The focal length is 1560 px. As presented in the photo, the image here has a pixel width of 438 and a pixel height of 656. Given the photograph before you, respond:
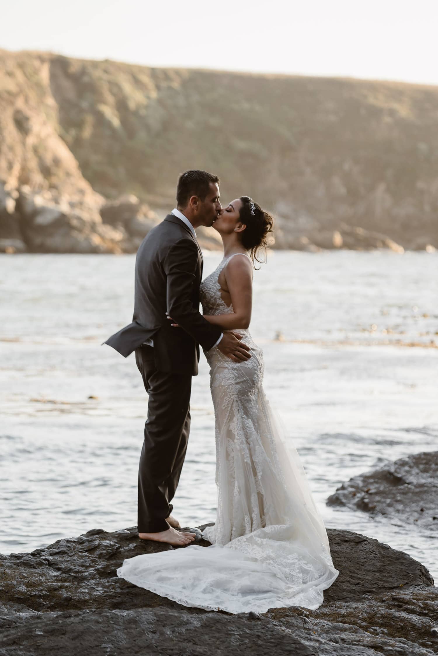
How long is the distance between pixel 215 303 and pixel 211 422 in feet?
31.3

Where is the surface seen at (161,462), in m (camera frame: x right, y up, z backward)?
(-0.33, -0.76, -8.87)

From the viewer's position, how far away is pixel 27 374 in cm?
2522

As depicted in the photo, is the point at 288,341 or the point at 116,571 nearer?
the point at 116,571

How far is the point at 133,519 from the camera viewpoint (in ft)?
38.5

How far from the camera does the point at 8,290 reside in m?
63.4

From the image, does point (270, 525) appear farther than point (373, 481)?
No

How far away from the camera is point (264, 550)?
27.1ft

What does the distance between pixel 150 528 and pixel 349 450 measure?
7.26 meters

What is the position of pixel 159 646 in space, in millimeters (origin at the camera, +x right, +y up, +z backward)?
(-216, -1159, -5664)

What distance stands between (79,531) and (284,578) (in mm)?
3648

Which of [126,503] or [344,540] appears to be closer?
[344,540]

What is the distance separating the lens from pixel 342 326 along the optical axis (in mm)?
42187

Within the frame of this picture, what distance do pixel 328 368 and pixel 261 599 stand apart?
19995 mm

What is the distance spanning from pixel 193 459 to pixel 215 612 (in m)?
8.64

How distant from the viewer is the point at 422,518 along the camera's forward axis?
1162cm

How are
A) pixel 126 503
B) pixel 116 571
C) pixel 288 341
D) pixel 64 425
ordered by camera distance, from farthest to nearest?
pixel 288 341 > pixel 64 425 > pixel 126 503 > pixel 116 571

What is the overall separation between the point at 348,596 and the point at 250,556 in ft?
2.46

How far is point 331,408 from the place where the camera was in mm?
20203

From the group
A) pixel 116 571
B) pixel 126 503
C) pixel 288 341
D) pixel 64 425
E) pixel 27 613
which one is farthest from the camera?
pixel 288 341

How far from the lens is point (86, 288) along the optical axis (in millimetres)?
66437

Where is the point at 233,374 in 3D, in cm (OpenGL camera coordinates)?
(8, -27, -895)

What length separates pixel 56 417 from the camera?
1856 cm
